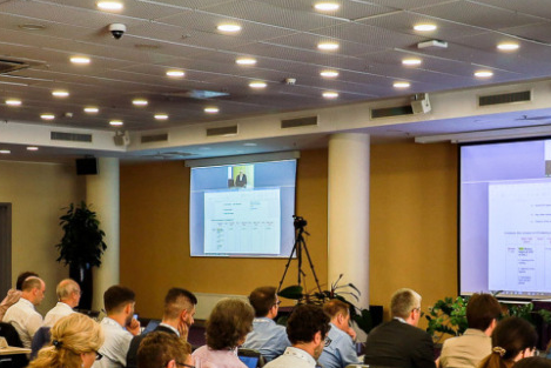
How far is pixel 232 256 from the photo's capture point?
1738 cm

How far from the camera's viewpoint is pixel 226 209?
1755 cm

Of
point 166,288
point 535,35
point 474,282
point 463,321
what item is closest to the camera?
point 535,35

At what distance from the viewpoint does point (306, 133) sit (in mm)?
13870

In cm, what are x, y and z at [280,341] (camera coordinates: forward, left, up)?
(752, -4, -125)

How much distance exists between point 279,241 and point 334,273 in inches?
105

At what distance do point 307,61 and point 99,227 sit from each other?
898cm

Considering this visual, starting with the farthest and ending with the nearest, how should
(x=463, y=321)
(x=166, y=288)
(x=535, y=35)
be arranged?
(x=166, y=288) > (x=463, y=321) > (x=535, y=35)

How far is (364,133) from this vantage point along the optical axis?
45.3 ft

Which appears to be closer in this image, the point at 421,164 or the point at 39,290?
the point at 39,290

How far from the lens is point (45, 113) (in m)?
14.3

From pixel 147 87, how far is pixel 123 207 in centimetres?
873

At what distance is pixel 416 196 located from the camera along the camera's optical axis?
14622mm

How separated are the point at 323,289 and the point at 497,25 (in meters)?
7.18

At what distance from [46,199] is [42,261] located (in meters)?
1.25

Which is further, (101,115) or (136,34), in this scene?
(101,115)

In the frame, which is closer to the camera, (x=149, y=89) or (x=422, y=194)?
(x=149, y=89)

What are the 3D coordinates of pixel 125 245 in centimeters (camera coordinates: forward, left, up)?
(2005, 312, -129)

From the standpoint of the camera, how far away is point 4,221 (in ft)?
62.0

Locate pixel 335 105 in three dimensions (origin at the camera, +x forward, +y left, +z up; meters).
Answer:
(13.29, -0.83, 1.08)

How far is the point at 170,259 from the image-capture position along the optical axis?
18749 millimetres

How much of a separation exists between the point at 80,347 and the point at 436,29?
5.09 metres

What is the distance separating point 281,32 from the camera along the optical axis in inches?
338
